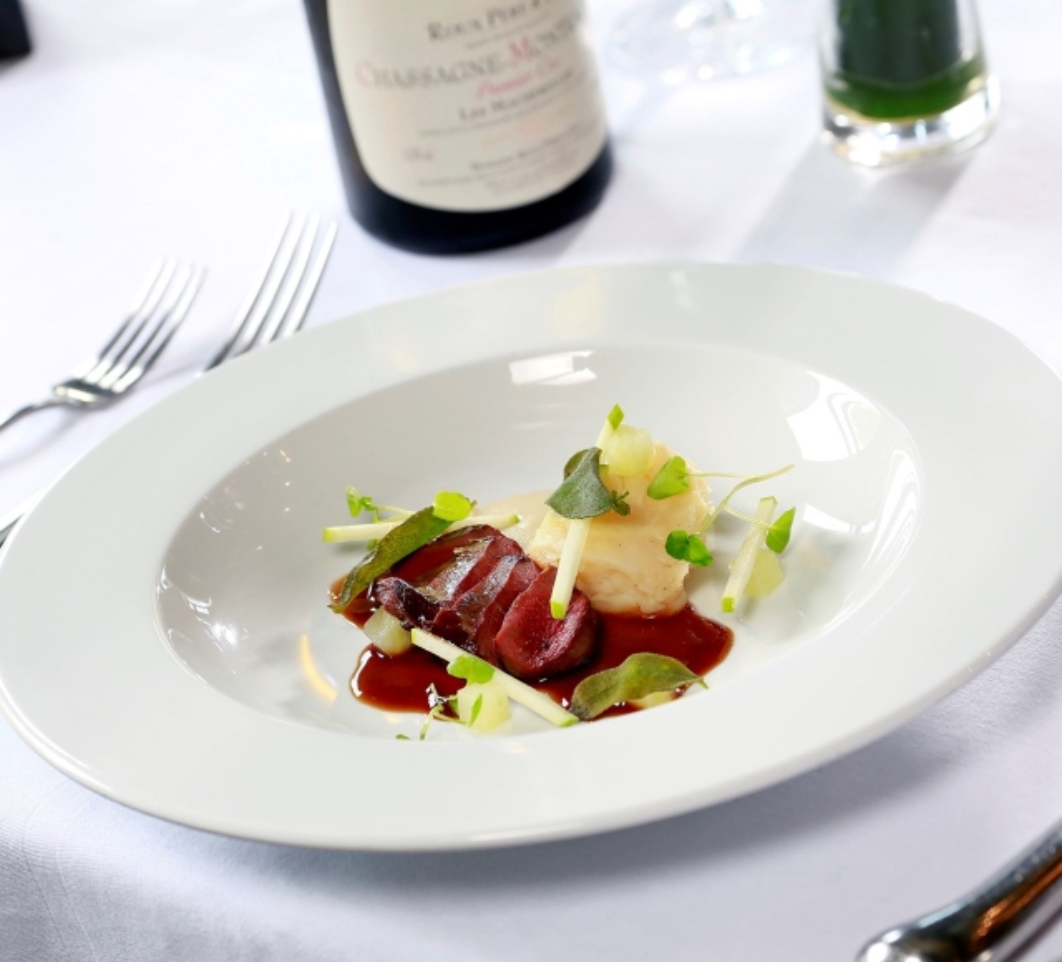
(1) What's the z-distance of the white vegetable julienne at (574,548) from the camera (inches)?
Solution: Around 18.4 inches.
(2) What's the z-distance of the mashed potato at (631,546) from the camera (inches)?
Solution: Around 18.5 inches.
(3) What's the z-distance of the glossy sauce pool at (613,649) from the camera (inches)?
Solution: Around 18.6 inches.
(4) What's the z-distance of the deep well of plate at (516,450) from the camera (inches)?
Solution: Around 21.9 inches.
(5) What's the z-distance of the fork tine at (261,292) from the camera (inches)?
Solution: Around 26.0 inches.
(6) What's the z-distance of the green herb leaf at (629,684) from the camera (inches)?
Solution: Around 17.1 inches.
